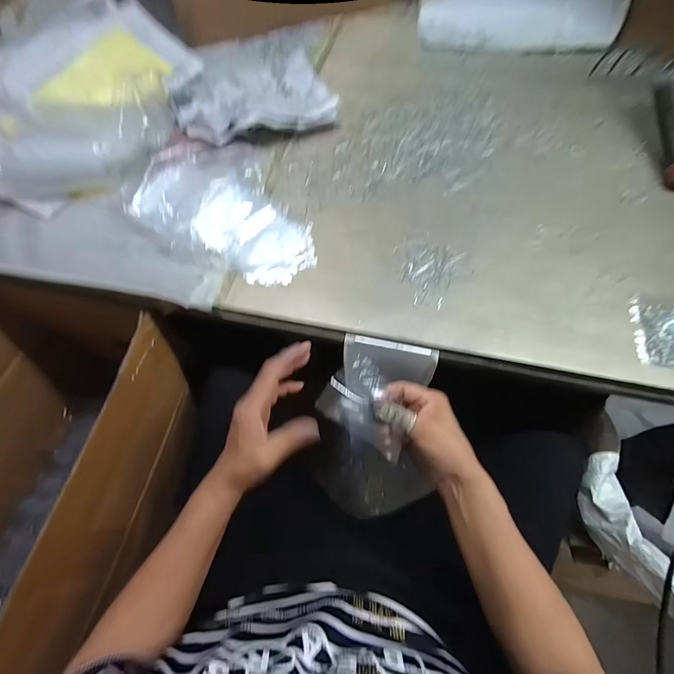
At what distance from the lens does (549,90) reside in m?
0.623

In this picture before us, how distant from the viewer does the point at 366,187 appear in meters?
0.520

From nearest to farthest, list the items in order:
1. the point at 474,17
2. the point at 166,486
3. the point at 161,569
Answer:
the point at 161,569 < the point at 166,486 < the point at 474,17

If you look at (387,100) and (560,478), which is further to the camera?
(387,100)

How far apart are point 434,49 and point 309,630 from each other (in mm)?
987

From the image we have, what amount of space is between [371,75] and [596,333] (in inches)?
24.81

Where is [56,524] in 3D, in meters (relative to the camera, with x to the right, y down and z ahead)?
(-0.302, 0.202, 0.354)

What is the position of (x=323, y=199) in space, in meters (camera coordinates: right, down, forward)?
(-0.021, -0.213, 0.511)

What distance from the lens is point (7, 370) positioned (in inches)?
23.51

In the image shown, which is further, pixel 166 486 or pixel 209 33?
pixel 209 33

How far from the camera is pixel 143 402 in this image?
0.466 meters

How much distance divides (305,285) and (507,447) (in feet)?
1.347

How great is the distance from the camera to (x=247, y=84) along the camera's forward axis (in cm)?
64.1

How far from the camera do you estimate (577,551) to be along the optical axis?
0.544 meters

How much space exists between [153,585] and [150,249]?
413 mm

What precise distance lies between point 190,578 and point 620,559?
0.522m

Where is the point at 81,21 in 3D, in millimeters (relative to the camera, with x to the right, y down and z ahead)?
(-483, -595, 621)

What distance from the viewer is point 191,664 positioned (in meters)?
0.254

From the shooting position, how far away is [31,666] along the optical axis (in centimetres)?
35.0

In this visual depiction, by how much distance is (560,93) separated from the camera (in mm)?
617

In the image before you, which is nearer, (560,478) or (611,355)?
(611,355)

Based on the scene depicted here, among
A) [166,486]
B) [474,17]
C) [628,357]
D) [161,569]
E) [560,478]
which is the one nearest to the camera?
[161,569]

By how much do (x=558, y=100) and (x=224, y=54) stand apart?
0.678m
